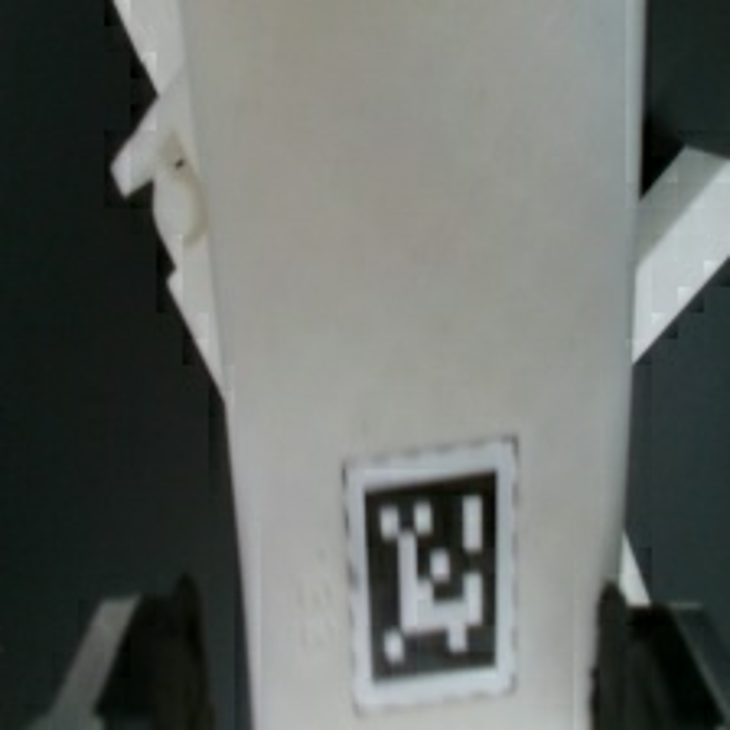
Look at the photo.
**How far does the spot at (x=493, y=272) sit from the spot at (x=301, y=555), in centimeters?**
Around 4.2 cm.

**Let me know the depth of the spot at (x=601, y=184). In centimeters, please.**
Around 7.9 cm.

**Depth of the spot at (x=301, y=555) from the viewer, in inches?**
Around 3.5 in.

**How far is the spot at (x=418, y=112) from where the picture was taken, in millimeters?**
Around 77 mm.

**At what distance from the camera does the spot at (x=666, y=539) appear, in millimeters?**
Around 266 mm.

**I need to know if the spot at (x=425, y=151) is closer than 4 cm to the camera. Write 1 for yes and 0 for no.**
0

